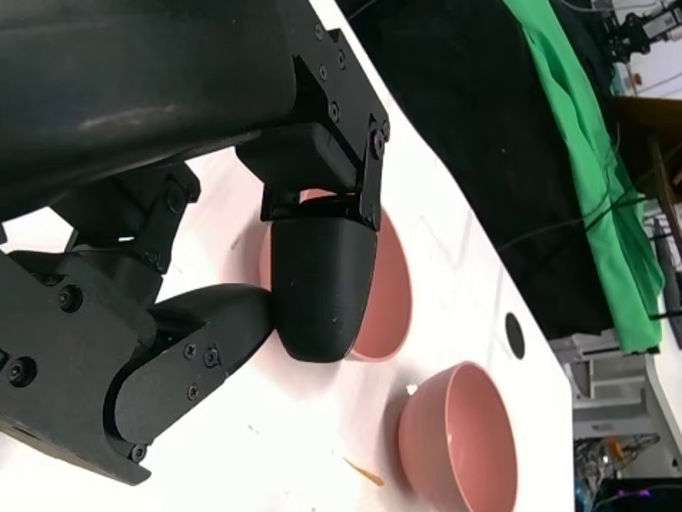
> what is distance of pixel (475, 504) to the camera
That's 45 cm.
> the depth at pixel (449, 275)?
Depth: 60 cm.
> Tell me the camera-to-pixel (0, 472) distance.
That's 20 cm.
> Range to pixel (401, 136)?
59 cm or so.
